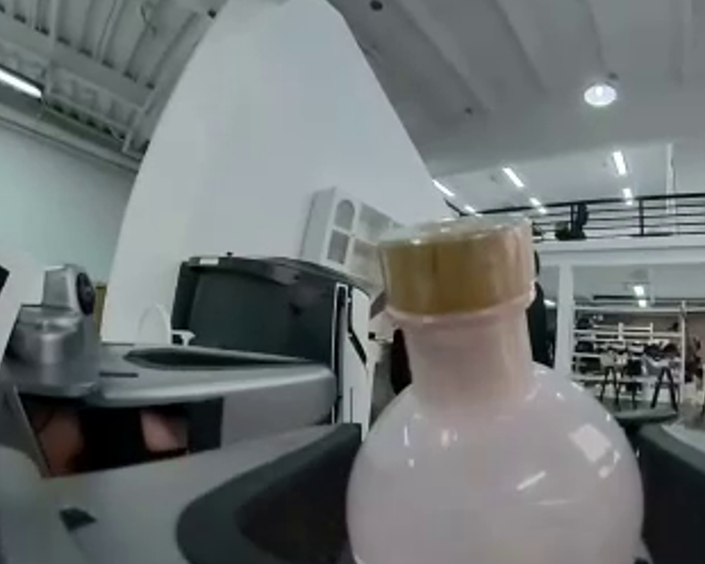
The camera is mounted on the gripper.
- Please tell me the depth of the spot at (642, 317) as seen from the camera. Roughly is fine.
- 4.3 m.
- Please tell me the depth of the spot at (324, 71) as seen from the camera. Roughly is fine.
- 2.8 m.
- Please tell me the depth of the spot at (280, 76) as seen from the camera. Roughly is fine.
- 2.5 m.
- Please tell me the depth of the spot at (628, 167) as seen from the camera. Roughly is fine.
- 4.5 m.
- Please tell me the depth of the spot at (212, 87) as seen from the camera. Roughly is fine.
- 1.5 m.
